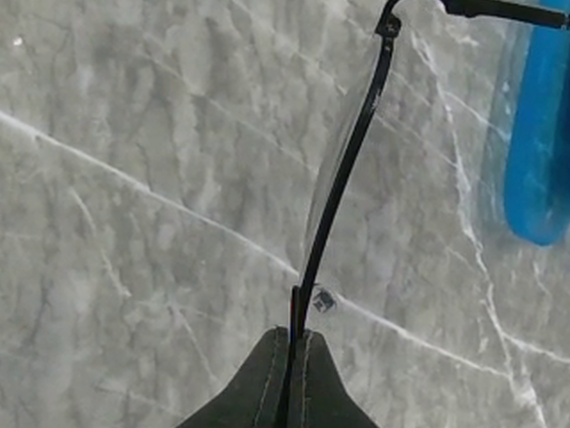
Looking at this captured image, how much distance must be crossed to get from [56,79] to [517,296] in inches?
9.96

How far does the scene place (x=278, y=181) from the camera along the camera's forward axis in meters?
0.286

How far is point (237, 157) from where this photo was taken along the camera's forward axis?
275 millimetres

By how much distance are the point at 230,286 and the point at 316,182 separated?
0.056 metres

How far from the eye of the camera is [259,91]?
0.274 metres

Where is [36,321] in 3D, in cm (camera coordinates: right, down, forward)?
(-8.9, 3.9, 25.2)

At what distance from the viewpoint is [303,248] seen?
299 mm

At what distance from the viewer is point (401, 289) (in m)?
0.328

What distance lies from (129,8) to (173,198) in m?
0.068

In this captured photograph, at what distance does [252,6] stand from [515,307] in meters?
0.212

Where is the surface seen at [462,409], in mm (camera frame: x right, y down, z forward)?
(95, 105, 366)

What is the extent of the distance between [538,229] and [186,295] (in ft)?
0.590

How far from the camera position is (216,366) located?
0.950 feet

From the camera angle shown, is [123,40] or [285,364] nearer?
[285,364]

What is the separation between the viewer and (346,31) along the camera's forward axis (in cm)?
28.6

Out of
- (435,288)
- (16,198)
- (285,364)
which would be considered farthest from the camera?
(435,288)

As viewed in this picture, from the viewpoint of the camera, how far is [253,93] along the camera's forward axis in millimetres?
273

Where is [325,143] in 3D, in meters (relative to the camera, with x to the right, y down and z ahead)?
(0.017, -0.029, 0.292)

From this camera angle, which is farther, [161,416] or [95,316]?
[161,416]

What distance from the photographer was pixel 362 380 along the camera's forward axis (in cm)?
32.9

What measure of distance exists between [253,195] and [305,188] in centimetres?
2.4

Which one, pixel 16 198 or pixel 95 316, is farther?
pixel 95 316

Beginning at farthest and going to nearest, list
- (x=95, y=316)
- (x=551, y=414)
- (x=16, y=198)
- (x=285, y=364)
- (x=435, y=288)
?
(x=551, y=414) > (x=435, y=288) > (x=95, y=316) > (x=16, y=198) > (x=285, y=364)
